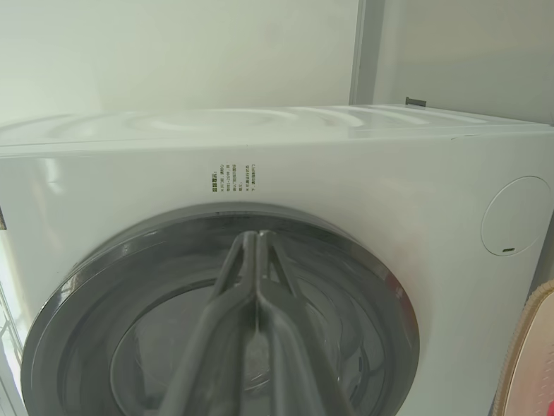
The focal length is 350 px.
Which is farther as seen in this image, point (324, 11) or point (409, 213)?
point (324, 11)

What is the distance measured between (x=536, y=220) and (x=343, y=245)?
1.038 ft

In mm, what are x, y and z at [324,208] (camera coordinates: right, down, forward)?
(58, 0, 423)

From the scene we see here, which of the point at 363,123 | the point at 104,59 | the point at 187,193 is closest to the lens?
the point at 187,193

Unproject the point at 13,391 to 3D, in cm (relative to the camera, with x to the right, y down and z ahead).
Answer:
(-36.2, 25.1, 44.3)

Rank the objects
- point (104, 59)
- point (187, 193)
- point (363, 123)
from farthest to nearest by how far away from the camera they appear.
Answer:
point (104, 59), point (363, 123), point (187, 193)

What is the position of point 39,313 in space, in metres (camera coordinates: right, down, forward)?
(-0.287, 0.127, 0.401)

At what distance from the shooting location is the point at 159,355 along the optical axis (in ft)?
1.533

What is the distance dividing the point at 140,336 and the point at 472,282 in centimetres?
47.8

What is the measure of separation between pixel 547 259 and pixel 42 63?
46.06 inches

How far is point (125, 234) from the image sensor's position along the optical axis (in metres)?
0.381

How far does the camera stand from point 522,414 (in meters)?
0.439

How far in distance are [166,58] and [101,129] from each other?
0.539 m

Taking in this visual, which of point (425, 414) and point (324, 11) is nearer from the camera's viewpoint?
point (425, 414)

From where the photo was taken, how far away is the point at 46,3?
0.845 metres

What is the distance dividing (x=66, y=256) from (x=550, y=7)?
0.740m

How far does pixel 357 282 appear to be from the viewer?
0.425m

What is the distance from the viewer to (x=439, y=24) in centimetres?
78.6

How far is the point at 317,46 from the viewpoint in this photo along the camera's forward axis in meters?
1.006

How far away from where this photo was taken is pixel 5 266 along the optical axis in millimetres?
377

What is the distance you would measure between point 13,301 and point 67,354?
0.289 ft

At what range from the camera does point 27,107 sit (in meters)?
0.915
